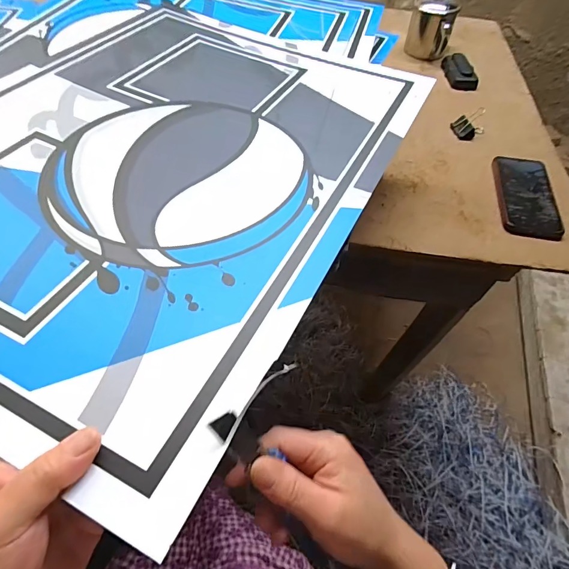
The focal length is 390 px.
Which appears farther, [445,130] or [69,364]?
[445,130]

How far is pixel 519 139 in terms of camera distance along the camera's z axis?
2.190ft

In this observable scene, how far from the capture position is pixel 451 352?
4.348 feet

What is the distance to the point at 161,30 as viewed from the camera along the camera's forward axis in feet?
1.843

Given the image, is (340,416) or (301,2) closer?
(301,2)

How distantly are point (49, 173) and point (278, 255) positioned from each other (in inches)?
9.31

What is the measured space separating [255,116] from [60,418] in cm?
36.2

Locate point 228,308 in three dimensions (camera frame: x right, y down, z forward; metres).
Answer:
(-0.041, 0.018, 0.287)

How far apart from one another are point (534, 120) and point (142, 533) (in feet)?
2.761

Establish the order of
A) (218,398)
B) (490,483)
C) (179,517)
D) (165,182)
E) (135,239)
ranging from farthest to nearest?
(490,483) → (165,182) → (135,239) → (218,398) → (179,517)

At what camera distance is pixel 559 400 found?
107.6 centimetres

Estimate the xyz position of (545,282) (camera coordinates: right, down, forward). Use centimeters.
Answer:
(89.1, -0.7, 134.6)

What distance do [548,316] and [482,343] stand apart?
215 mm

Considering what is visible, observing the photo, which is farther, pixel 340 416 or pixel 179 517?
pixel 340 416

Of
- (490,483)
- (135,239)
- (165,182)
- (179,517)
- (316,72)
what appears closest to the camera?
(179,517)

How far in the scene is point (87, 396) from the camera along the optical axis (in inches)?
9.60

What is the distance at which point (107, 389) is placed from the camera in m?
0.246

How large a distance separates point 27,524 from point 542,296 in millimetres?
1497

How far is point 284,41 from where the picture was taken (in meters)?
0.578

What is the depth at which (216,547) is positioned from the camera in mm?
472

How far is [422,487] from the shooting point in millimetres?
971

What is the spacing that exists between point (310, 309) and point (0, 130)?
99.6 cm

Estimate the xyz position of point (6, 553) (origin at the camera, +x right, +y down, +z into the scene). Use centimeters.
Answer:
(-13.2, 12.8, 18.8)
